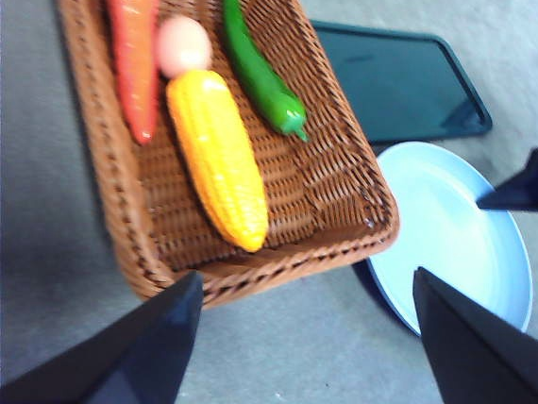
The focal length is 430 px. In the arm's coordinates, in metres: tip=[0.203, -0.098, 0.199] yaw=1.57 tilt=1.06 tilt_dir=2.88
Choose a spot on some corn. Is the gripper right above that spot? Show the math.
Corn: pixel (220, 153)
Going straight down, the gripper lands at: (184, 398)
Offset right in the image ≈ -0.012 m, ignoring height (the point only appears right of the landing spot because of the viewpoint)
Offset up in the image ≈ 0.135 m
Image right, in the arm's axes = (cos(yaw), sin(yaw)) = (cos(1.57), sin(1.57)) = (0.001, 1.000)
Image up, in the arm's axes = (-sin(yaw), cos(yaw)) = (-1.000, 0.001)
Move = offset right · image right + offset up · image up = -0.012 · (0.001, 1.000) + 0.135 · (-1.000, 0.001) = (-0.135, -0.012) m
Target = tip + move = (0.203, -0.098) + (-0.135, -0.012) = (0.068, -0.110) m
Distance to move = √((-0.135)² + (-0.012)²) = 0.136 m
Lined up (within 0.02 m)? 0.136 ≥ 0.02, so no
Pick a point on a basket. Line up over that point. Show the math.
Basket: pixel (360, 197)
Going straight down, the gripper lands at: (184, 398)
Offset right in the image ≈ 0.103 m
Offset up in the image ≈ 0.139 m
Image right, in the arm's axes = (cos(yaw), sin(yaw)) = (cos(1.57), sin(1.57)) = (0.001, 1.000)
Image up, in the arm's axes = (-sin(yaw), cos(yaw)) = (-1.000, 0.001)
Move = offset right · image right + offset up · image up = 0.103 · (0.001, 1.000) + 0.139 · (-1.000, 0.001) = (-0.139, 0.103) m
Target = tip + move = (0.203, -0.098) + (-0.139, 0.103) = (0.064, 0.005) m
Distance to move = √((-0.139)² + 0.103²) = 0.173 m
Already lined up (within 0.02 m)? 0.173 ≥ 0.02, so no
